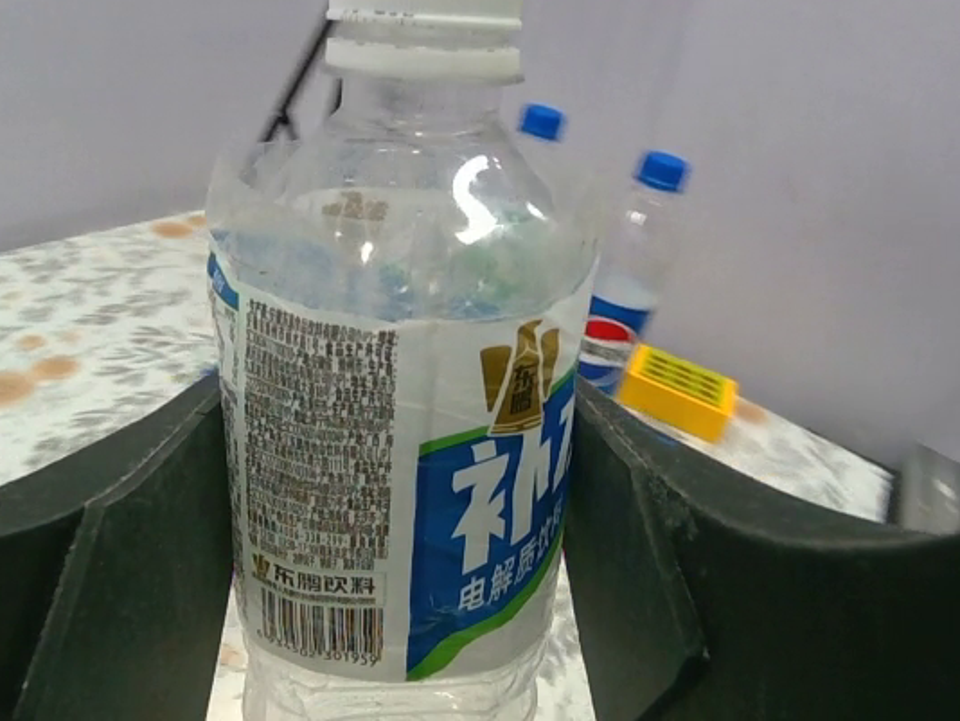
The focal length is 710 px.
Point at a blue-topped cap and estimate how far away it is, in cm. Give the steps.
Position in the image: (664, 171)
Edge pixels: (640, 164), (685, 179)
Apparent span = √((685 − 640)² + (179 − 164)²) = 47 px
Real span ≈ 2.9 cm
Distance = focal length × real span ÷ apparent span = 710 × 2.9 ÷ 47 = 43.8 cm
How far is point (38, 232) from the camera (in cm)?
67.1
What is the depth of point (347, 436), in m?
0.097
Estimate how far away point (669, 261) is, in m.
0.467
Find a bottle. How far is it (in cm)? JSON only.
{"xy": [400, 270], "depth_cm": 9.2}
